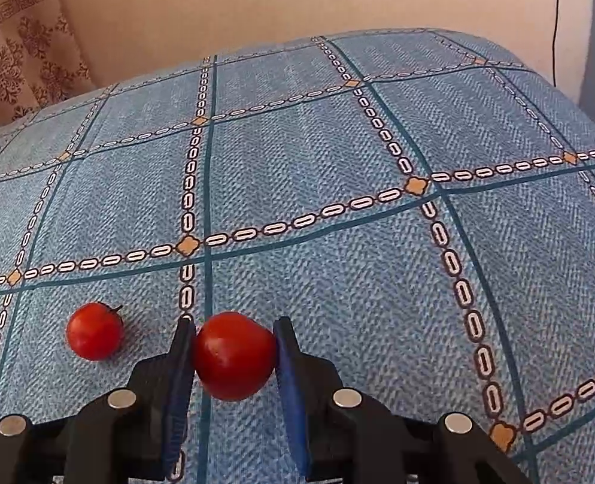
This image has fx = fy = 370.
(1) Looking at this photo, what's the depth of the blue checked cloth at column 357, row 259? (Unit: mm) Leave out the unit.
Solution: 171
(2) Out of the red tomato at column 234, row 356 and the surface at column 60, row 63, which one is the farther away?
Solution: surface at column 60, row 63
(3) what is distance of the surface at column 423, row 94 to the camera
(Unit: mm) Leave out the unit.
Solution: 248
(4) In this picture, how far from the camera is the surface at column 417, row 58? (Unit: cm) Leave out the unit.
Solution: 29.6
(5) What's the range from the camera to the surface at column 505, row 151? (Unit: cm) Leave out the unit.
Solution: 20.1
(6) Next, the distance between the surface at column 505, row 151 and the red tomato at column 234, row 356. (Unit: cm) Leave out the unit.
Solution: 19.9
